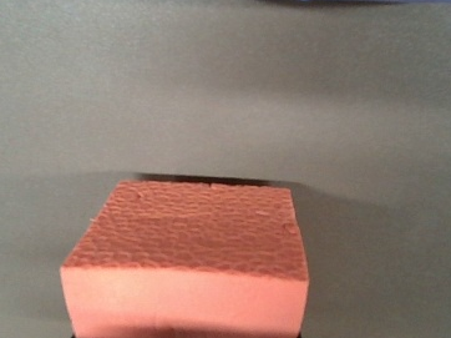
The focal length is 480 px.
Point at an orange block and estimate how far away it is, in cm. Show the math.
Location: (185, 281)
Opposite edges: (71, 319), (300, 319)
Size in the image = 300 - 71 = 229 px
Real size ≈ 5.7 cm
Depth = focal length * real size / size in the image = 480 * 5.7 / 229 = 11.9 cm
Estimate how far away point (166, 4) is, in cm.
16.0
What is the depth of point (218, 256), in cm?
12.1
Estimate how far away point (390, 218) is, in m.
0.18
